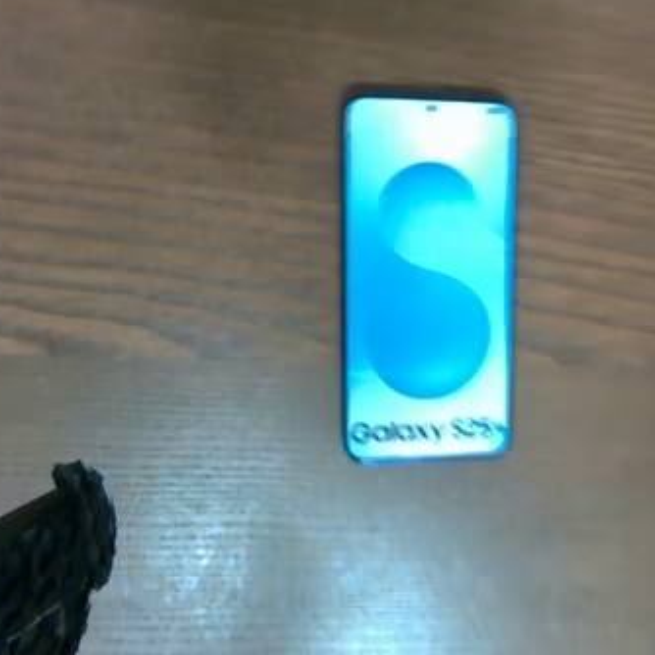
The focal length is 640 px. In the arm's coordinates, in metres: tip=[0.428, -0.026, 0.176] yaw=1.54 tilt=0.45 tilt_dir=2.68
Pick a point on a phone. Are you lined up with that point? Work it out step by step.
Phone: pixel (430, 157)
Spot straight below the gripper: (328, 358)
Gap right in the image ≈ 0.042 m
Gap up in the image ≈ 0.086 m
Image right, in the arm's axes = (cos(yaw), sin(yaw)) = (cos(1.54), sin(1.54)) = (0.031, 1.000)
Image up, in the arm's axes = (-sin(yaw), cos(yaw)) = (-1.000, 0.031)
Move = gap right * image right + gap up * image up = 0.042 * (0.031, 1.000) + 0.086 * (-1.000, 0.031) = (-0.085, 0.045) m
Target = tip + move = (0.428, -0.026) + (-0.085, 0.045) = (0.343, 0.019) m
Distance to move = sqrt((-0.085)^2 + 0.045^2) = 0.096 m
Lined up (within 0.02 m)? 0.096 >= 0.02, so no
